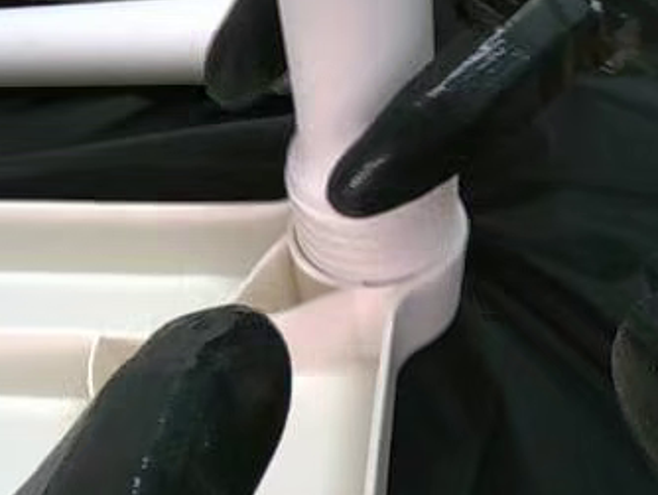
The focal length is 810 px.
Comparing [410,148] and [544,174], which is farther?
[544,174]

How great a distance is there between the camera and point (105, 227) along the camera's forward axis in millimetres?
262

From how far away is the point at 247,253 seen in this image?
0.257 m

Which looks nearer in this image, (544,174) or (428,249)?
(428,249)

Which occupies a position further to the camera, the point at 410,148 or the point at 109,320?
the point at 109,320

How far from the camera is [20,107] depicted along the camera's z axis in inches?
13.72

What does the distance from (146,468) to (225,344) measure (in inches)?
0.86

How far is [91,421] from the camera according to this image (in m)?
0.072

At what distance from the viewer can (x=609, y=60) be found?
175 mm

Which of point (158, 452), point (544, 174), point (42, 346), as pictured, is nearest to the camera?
point (158, 452)

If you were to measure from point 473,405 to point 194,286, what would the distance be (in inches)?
3.80

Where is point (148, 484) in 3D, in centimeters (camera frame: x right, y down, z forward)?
(-1.4, 1.9, 6.4)

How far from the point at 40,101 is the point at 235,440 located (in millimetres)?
303

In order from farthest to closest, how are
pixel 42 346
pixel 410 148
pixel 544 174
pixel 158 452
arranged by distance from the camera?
pixel 544 174
pixel 42 346
pixel 410 148
pixel 158 452

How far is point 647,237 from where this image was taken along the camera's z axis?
267 mm

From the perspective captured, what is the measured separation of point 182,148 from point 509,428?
0.159 m

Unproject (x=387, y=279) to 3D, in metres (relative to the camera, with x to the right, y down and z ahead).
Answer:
(0.016, 0.009, 0.212)

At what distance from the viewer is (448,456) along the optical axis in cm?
21.9

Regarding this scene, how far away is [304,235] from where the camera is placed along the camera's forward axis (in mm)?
210

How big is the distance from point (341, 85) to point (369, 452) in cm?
9.1

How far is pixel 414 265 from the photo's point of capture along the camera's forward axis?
0.212 m

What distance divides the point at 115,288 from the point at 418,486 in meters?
0.117

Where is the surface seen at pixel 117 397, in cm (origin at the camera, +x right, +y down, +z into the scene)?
(-1.9, 1.4, 7.5)
